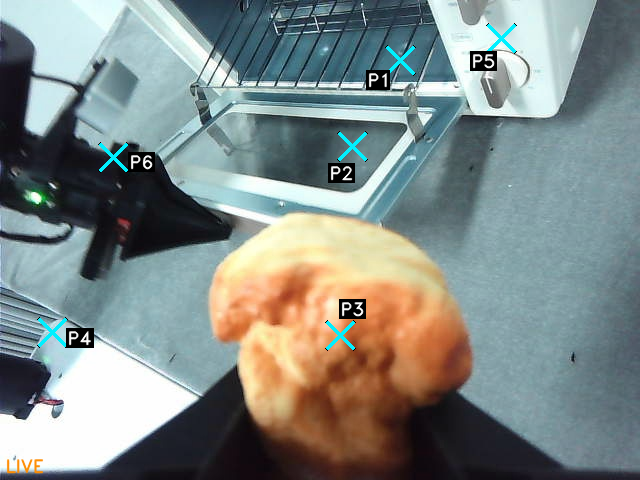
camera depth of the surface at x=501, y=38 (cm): 27.8
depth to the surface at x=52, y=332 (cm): 54.7
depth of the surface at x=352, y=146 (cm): 44.3
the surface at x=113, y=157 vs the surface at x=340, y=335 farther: surface at x=113, y=157
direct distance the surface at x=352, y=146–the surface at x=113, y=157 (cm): 21.3
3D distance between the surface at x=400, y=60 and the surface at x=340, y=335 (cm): 41.4
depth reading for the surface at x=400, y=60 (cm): 43.5
